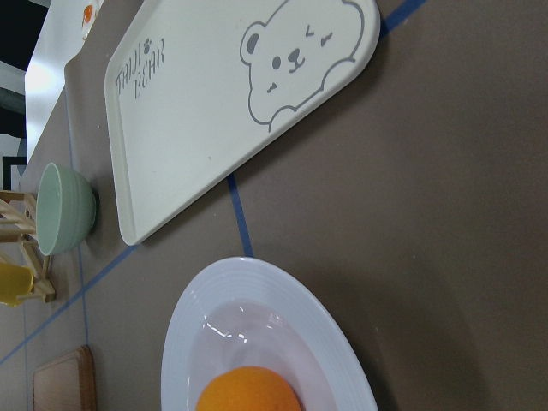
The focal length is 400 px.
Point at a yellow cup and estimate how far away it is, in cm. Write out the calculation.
Pixel: (15, 277)
Edge pixels: (16, 265), (16, 305)
Apparent size = 305 - 265 = 40 px
Real size ≈ 7.1 cm
Depth = focal length × real size / apparent size = 400 × 7.1 / 40 = 71.0 cm
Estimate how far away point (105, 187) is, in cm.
56.0
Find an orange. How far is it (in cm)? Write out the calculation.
Pixel: (248, 389)
Edge pixels: (205, 388), (291, 388)
Apparent size = 291 - 205 = 86 px
Real size ≈ 5.7 cm
Depth = focal length × real size / apparent size = 400 × 5.7 / 86 = 26.5 cm
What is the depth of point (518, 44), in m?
0.184
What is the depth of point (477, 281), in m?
0.192
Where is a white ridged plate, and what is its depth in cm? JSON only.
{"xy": [244, 312], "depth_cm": 28.3}
